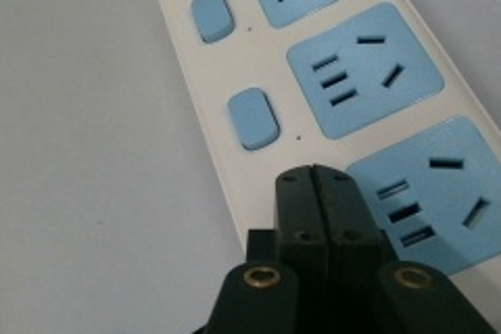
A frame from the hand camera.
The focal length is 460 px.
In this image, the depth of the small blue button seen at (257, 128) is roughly thirteen centimetres.
